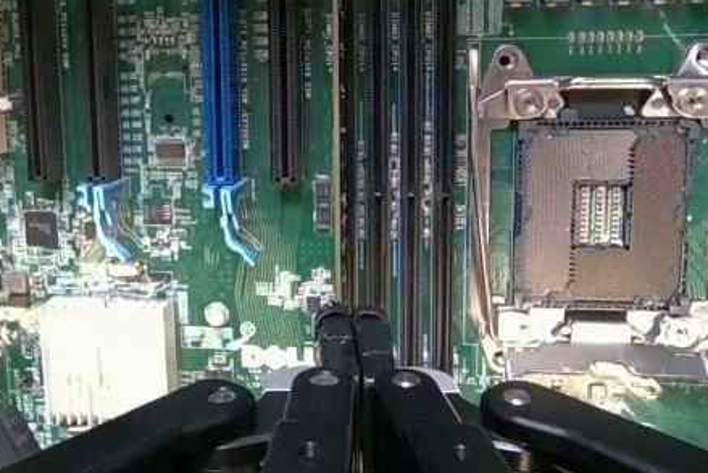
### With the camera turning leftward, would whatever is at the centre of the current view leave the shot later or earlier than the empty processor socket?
later

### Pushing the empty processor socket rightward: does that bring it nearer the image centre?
no

